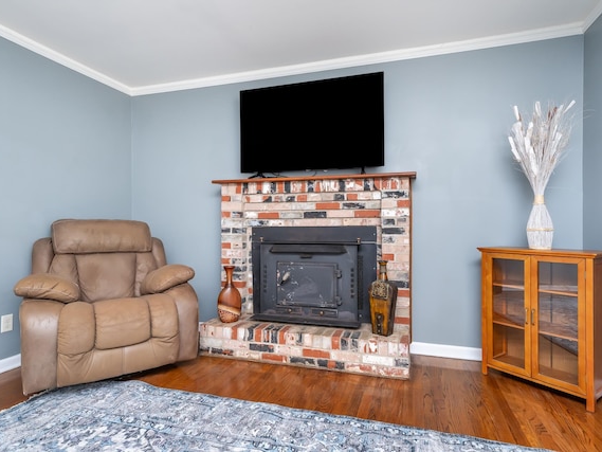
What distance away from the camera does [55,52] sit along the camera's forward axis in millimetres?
2887

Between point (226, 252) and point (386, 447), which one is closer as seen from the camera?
point (386, 447)

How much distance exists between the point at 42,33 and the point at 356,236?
2812 mm

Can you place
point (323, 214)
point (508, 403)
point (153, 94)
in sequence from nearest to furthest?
point (508, 403) < point (323, 214) < point (153, 94)

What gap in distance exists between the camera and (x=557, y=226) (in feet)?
8.19

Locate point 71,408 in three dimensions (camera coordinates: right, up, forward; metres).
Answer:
(-1.28, -1.01, 1.96)

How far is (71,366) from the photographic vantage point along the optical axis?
2087 millimetres

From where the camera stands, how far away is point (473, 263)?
8.82 feet

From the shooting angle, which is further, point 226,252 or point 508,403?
point 226,252

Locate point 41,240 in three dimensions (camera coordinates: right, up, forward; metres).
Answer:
(-1.96, -0.11, 2.65)

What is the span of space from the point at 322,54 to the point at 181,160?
5.60ft

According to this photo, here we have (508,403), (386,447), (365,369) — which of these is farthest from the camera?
(365,369)

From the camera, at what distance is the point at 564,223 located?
8.13ft

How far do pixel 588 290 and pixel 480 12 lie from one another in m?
1.89

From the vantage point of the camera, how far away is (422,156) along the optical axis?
2811 mm

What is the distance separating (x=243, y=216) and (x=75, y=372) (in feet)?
5.37

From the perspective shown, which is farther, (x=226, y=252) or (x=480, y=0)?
(x=226, y=252)

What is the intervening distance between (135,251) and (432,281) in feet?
8.15

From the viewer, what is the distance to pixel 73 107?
3076 mm

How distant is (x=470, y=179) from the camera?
2.69m

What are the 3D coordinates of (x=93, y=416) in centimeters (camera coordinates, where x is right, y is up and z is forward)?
(-110, -101, 186)

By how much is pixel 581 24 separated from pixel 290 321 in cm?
307

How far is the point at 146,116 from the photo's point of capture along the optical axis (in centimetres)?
365
